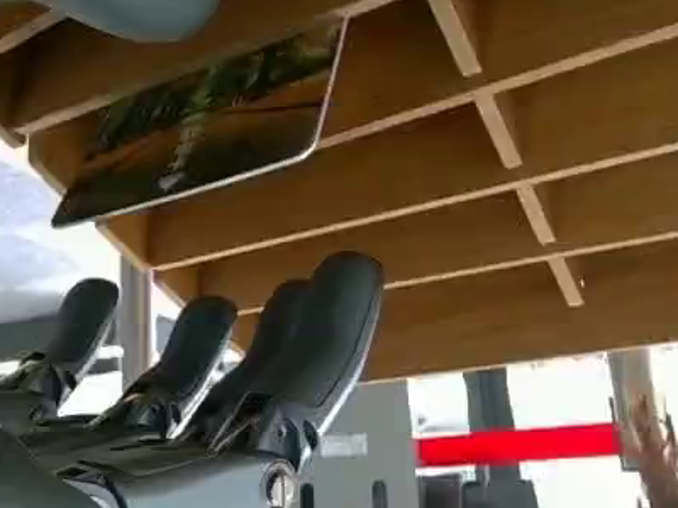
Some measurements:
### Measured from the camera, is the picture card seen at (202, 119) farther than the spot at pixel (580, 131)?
no

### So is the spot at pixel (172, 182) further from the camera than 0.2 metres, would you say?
no

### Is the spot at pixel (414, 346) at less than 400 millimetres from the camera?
yes

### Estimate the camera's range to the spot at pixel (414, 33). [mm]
roughly 158 millimetres

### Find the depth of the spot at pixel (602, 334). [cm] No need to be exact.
roughly 20 centimetres

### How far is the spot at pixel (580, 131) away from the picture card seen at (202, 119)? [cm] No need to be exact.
roughly 8 centimetres

